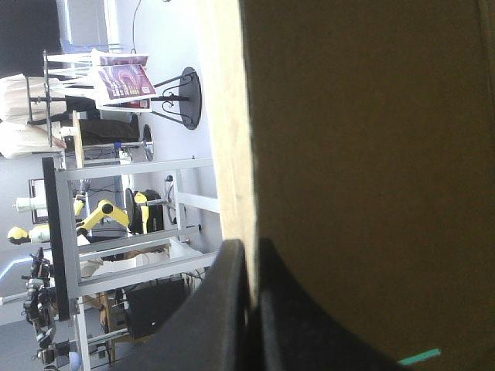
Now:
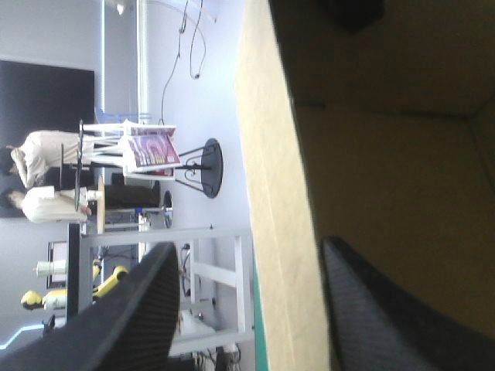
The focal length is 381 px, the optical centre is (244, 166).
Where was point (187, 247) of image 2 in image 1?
[170, 179]
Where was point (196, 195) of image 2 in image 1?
[175, 127]
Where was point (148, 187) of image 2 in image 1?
[126, 121]
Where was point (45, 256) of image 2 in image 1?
[26, 193]
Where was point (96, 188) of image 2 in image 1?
[70, 124]
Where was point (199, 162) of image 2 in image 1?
[176, 93]
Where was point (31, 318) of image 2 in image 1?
[20, 252]
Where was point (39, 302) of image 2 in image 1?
[26, 237]
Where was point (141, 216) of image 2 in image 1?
[121, 151]
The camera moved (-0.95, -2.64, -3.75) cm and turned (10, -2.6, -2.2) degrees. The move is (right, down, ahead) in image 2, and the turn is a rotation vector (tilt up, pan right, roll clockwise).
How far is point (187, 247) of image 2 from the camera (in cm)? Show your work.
Match in image 1: (170, 179)
Lens distortion: small
With the camera's turn undone = (170, 179) rotated by (-10, 2.6, 2.2) degrees = (185, 244)
Disparity in y = 244 - 247 = -3 px, too small to triangulate
Depth ~ 279.7 cm
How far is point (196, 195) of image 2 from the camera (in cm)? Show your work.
Match in image 1: (175, 127)
Lens distortion: small
With the camera's turn undone = (175, 127) rotated by (-10, 2.6, 2.2) degrees = (193, 191)
Disparity in y = 191 - 195 = -4 px, too small to triangulate
Depth ~ 261.7 cm
